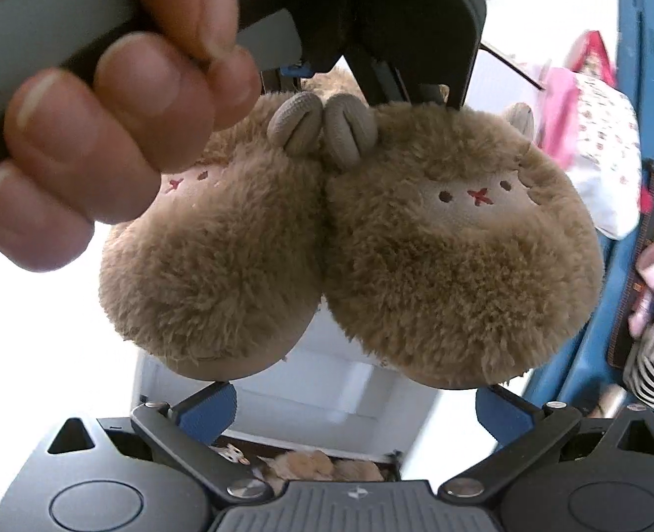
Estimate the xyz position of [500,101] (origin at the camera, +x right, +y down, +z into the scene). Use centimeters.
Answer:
(27.9, -27.8, 51.9)

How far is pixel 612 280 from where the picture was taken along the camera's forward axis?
0.642 meters

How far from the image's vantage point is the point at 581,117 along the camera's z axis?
48.5cm

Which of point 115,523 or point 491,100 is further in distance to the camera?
point 491,100

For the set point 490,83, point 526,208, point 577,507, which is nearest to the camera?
point 577,507

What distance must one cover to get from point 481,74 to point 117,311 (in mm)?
605

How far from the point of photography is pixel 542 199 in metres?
0.105

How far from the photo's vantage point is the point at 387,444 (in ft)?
2.180

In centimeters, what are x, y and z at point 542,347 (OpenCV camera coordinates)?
(6.9, 2.6, 10.3)

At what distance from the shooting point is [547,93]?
0.524 m

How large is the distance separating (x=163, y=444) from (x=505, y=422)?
0.318ft

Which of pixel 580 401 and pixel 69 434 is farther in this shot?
pixel 580 401

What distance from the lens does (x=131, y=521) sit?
41mm

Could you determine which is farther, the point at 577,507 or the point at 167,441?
the point at 167,441

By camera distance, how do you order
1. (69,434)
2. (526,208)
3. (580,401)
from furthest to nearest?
(580,401) > (526,208) > (69,434)

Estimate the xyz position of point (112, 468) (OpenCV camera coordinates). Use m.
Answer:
(-0.042, 0.038, 0.055)

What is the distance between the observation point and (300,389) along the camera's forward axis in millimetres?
690

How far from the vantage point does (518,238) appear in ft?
0.329

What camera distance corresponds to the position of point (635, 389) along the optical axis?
1.951ft

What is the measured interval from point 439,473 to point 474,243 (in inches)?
28.86

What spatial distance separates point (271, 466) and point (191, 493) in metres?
0.520

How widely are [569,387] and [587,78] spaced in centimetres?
65.7

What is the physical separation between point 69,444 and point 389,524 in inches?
2.99
